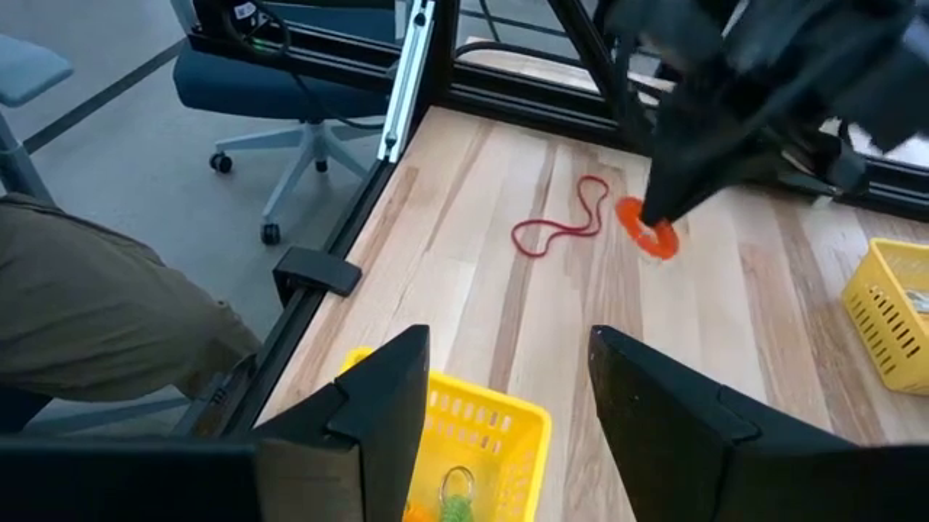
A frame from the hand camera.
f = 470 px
range to the yellow basket seen at (891,274) from gripper tips (mm) = 378
